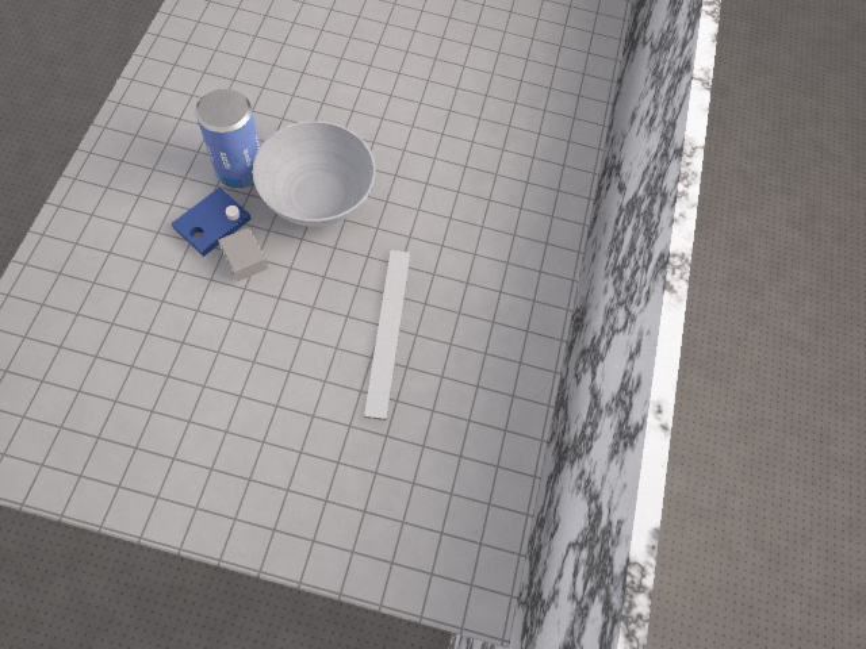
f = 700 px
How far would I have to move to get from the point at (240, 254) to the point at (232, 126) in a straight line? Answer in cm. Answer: 15 cm
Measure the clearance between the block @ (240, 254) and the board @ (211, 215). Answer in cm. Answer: 1 cm
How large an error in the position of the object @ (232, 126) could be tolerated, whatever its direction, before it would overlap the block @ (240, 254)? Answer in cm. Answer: 8 cm
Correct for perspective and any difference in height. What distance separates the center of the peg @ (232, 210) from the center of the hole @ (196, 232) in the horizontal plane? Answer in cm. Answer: 5 cm
